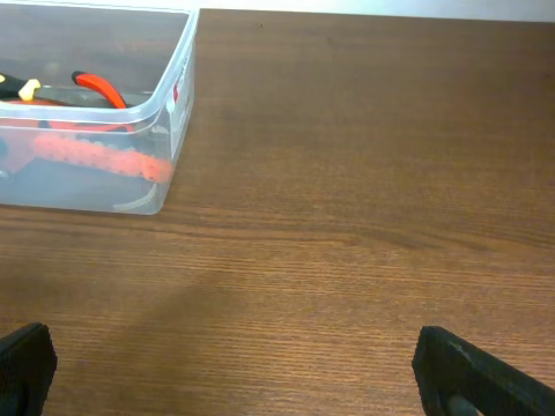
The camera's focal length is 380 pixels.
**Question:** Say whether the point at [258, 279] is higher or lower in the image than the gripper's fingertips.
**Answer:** higher

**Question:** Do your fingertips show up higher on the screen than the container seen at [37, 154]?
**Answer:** no

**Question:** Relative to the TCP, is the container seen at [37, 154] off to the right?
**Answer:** no

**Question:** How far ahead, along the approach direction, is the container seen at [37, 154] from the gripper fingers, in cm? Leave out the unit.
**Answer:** 15

